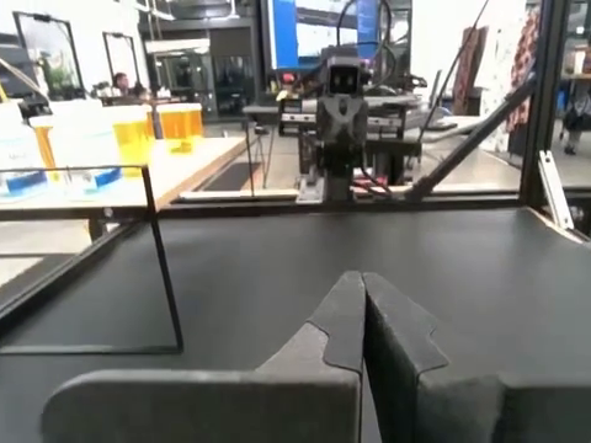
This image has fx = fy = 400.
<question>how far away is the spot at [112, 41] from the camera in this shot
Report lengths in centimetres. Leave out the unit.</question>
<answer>434.0</answer>
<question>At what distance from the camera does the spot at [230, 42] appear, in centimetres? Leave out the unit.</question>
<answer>418.7</answer>
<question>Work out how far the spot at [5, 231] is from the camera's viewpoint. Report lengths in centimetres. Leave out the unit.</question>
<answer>345.0</answer>
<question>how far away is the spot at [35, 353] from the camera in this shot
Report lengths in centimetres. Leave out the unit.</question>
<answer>40.5</answer>
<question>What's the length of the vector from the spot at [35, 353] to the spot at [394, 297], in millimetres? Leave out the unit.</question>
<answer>437</answer>
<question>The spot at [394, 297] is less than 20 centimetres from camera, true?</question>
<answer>yes</answer>
